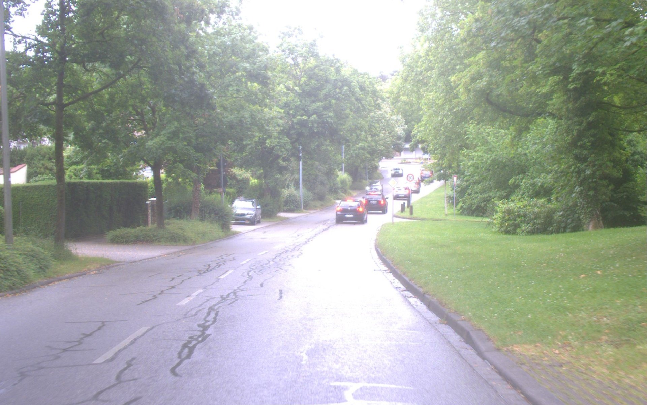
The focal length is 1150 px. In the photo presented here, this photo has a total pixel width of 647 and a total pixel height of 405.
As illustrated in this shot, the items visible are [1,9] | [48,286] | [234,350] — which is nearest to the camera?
[234,350]

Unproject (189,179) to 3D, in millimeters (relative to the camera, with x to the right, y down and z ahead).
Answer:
(-6631, -936, 58066)

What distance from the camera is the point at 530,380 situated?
370 inches

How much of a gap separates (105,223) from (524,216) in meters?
18.2

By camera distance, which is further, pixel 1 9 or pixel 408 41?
pixel 408 41

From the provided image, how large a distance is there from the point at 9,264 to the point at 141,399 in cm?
1309

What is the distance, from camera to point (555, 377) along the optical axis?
379 inches

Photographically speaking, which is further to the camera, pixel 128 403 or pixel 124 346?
pixel 124 346

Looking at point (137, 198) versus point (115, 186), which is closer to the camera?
point (115, 186)

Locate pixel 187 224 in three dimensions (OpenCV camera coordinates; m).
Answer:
(-5.74, 1.10, 49.40)

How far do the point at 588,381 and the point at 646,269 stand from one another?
20.7ft

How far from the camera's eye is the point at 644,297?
42.6 feet

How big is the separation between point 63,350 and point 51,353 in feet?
0.63

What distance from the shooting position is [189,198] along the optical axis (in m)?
55.3

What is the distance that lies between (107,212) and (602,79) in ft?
76.3

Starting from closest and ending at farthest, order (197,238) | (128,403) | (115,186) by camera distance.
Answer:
(128,403) → (197,238) → (115,186)

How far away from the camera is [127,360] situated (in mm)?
10569

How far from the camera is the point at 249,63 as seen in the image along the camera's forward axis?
42.5 meters

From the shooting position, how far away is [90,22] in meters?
35.1

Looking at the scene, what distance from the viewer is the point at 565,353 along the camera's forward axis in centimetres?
1086

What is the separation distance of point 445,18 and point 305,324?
50.8 metres

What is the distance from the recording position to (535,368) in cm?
1015

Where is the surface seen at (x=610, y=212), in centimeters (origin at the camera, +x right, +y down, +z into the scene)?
(931, 45, 3714)
